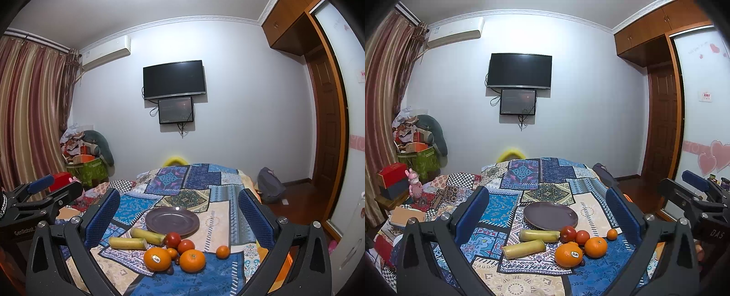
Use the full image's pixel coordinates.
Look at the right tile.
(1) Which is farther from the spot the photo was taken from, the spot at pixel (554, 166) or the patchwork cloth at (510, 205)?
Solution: spot at pixel (554, 166)
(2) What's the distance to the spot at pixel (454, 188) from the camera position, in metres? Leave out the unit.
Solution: 0.84
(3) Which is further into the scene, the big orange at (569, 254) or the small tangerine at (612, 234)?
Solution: small tangerine
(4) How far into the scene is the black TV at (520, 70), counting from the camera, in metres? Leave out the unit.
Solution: 1.41
